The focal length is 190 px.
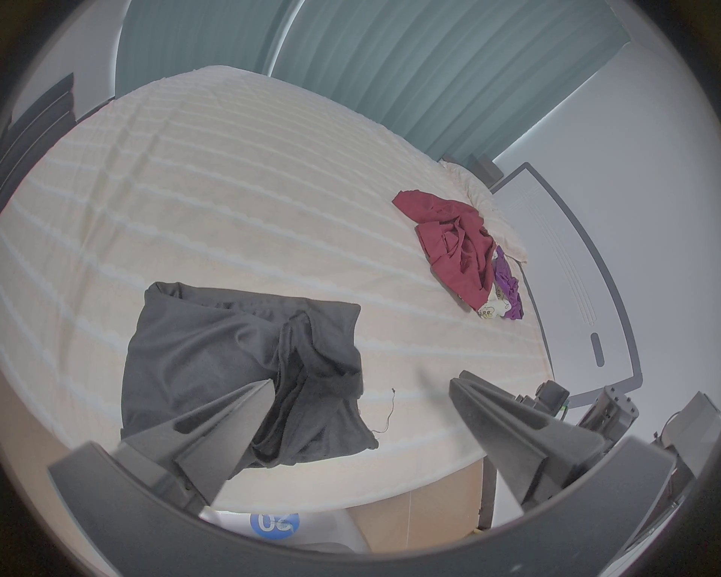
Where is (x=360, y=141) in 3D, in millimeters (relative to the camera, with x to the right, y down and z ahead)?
(3, -565, 637)

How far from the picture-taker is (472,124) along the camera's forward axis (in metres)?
1.07

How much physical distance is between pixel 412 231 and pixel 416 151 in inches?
31.50

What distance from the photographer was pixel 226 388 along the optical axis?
0.16m

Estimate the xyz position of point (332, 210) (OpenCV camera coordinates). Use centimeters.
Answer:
(-5.5, -15.7, 37.6)

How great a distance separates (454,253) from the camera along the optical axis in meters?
0.44

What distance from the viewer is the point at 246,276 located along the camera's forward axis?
240 mm

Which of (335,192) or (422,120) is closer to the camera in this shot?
(335,192)

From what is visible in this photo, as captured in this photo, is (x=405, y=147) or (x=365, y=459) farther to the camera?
(x=405, y=147)

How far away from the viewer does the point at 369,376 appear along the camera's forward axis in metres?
0.27

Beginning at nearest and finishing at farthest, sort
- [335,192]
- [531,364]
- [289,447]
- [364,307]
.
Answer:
[289,447] → [364,307] → [335,192] → [531,364]

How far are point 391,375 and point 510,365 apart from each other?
1.552 ft

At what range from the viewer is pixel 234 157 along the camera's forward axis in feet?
1.02

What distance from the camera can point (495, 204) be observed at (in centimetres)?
102.7

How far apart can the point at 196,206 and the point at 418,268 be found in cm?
44.6

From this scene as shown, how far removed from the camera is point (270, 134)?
0.40 m

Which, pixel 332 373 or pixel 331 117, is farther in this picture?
pixel 331 117

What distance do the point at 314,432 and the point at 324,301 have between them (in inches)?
6.56

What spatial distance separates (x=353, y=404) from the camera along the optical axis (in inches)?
8.95

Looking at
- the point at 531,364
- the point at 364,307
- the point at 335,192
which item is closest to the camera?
the point at 364,307

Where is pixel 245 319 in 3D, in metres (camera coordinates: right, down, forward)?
(-0.122, 0.033, 0.189)

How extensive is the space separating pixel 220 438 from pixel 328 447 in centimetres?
19.4

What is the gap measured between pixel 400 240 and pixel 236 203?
348 millimetres
